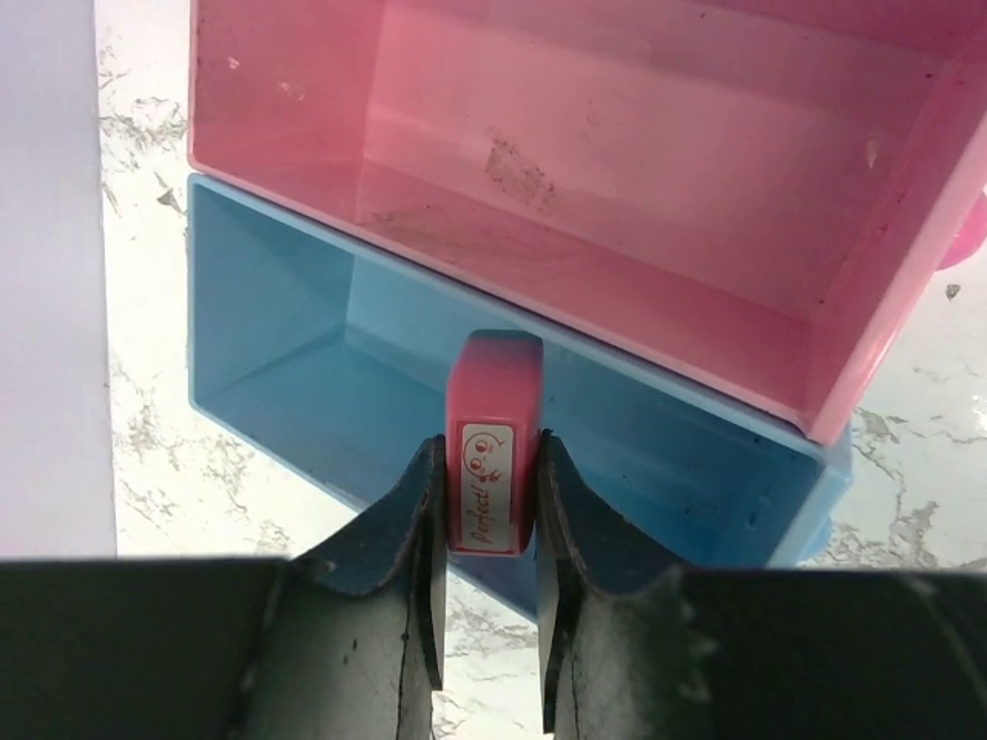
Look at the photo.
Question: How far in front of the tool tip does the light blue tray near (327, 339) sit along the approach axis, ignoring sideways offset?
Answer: roughly 7.9 cm

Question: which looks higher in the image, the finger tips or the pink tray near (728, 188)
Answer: the pink tray near (728, 188)

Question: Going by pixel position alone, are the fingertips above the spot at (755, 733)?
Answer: yes

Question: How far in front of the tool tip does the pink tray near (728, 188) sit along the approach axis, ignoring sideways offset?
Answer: roughly 6.3 cm

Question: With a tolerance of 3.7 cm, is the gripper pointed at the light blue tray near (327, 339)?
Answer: no

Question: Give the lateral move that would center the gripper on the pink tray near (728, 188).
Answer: right 6.4 cm

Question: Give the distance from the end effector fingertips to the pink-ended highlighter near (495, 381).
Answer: roughly 3.0 cm

